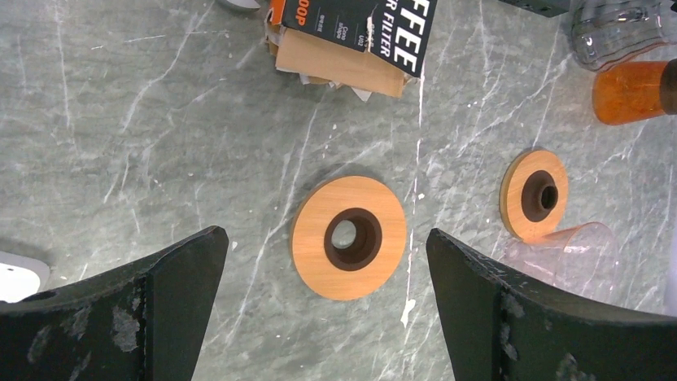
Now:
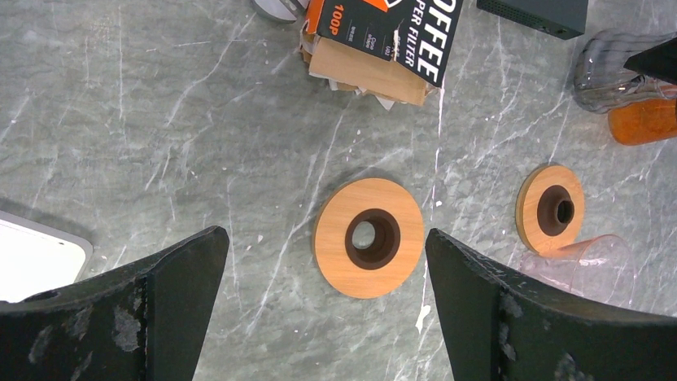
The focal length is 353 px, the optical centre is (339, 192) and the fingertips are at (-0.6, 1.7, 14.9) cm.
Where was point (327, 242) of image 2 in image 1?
[305, 246]
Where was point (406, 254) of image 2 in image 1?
[389, 252]
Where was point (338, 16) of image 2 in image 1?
[305, 4]
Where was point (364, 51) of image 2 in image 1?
[335, 42]
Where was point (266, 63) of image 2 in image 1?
[230, 56]
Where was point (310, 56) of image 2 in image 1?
[277, 48]
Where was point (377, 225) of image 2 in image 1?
[358, 224]
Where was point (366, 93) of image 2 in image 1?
[340, 85]
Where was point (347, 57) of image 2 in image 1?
[317, 49]
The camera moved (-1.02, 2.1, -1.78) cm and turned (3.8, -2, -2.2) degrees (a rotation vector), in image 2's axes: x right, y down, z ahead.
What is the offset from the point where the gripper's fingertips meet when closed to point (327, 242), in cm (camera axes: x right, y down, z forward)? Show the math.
Match in image 1: (305, 246)
Lens distortion: small
Corrected for the turn = (305, 246) rotated by (-3.8, 2, 2.2) degrees = (315, 269)
Shift in y = 269 - 242 = 27 px
Pixels from centre = 269 - 192 = 77 px
Depth = (focal length * move down - pixels from centre * move ahead) / shift = (353 * 2.1 - 77 * (-1.78)) / 27 = (741.3 - (-137.06)) / 27 = 878.36 / 27 = 32.5 cm
Right of the camera = (x - centre x) * depth / focal length = (327 - 339) * 32.5 / 353 = -1.1 cm
Down from the camera = (y - centre y) * depth / focal length = (242 - 192) * 32.5 / 353 = 4.6 cm
From the fingertips = (right, down, depth) - fingertips = (-1.1, 4.6, 32.5) - (-0.6, 1.7, 14.9) = (-0.5, 2.9, 17.6) cm
Is that point where the fingertips would close? no
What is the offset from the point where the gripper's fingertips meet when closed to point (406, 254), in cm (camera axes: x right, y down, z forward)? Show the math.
Match in image 1: (389, 252)
Lens distortion: small
Corrected for the turn = (389, 252) rotated by (-3.8, 2, 2.2) degrees = (400, 279)
Shift in y = 279 - 254 = 25 px
Pixels from centre = 279 - 192 = 87 px
Depth = (focal length * move down - pixels from centre * move ahead) / shift = (353 * 2.1 - 87 * (-1.78)) / 25 = (741.3 - (-154.86)) / 25 = 896.16 / 25 = 35.8 cm
Right of the camera = (x - centre x) * depth / focal length = (406 - 339) * 35.8 / 353 = 6.8 cm
Down from the camera = (y - centre y) * depth / focal length = (254 - 192) * 35.8 / 353 = 6.3 cm
From the fingertips = (right, down, depth) - fingertips = (6.8, 6.3, 35.8) - (-0.6, 1.7, 14.9) = (7.4, 4.6, 20.9) cm
Is that point where the fingertips would close? no
